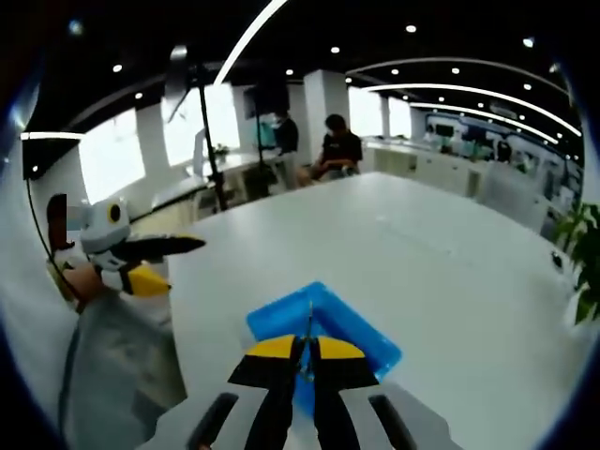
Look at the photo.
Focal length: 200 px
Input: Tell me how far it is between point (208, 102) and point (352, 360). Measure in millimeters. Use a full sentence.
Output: The 3D distance between point (208, 102) and point (352, 360) comes to 4316 mm.
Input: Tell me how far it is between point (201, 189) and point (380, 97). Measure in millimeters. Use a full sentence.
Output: The 3D distance between point (201, 189) and point (380, 97) comes to 5734 mm.
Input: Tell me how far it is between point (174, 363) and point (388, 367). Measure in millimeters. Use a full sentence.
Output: The 3D distance between point (174, 363) and point (388, 367) comes to 312 mm.
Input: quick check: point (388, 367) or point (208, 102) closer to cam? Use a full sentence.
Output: The nearer to the camera, of point (388, 367) and point (208, 102), is point (388, 367).
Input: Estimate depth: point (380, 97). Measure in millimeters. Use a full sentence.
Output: The distance between the lens and point (380, 97) is 4221 mm.
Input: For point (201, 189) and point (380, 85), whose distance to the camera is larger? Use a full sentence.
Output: Seen from the camera, of point (201, 189) and point (380, 85) the further one is point (380, 85).
